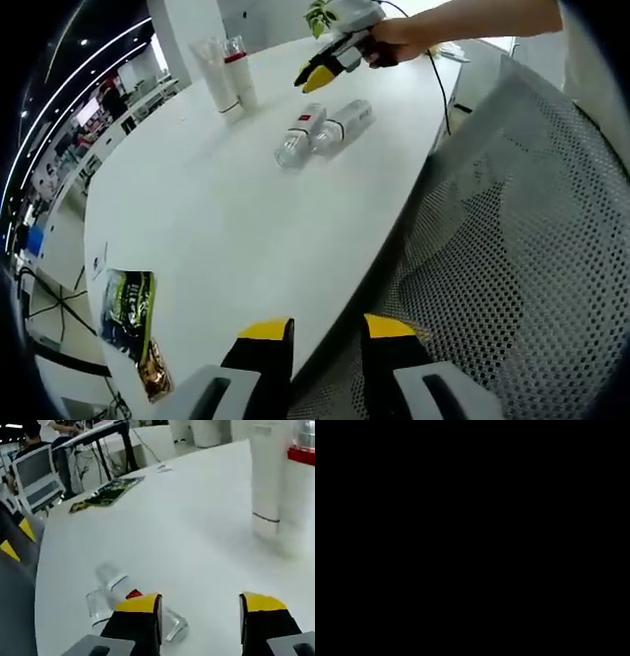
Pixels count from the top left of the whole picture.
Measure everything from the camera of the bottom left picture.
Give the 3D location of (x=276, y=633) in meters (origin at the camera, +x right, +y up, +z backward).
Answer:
(0.047, -0.044, -0.059)

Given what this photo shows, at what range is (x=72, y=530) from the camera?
0.36 meters

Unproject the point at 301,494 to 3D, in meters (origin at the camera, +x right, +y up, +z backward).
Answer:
(0.128, 0.037, -0.123)

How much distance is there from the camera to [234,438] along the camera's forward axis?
246.0cm

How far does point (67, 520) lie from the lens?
0.40 meters

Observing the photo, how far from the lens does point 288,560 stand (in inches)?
6.70

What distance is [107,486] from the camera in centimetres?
50.6

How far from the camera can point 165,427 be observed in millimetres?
1786

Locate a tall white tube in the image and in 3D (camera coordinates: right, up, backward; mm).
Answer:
(266,463), at (109, 76, -150)

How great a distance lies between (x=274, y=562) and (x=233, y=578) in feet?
0.17

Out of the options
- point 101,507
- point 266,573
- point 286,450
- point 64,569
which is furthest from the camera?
point 101,507

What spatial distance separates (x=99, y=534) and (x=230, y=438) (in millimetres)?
3943

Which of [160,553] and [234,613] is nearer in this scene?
[234,613]

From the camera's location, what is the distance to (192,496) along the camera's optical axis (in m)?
0.34

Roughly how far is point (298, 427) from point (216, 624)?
19.8 cm

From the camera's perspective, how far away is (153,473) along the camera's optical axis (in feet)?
1.68

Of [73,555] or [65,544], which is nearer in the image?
[73,555]

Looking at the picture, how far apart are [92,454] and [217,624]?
72.89 inches
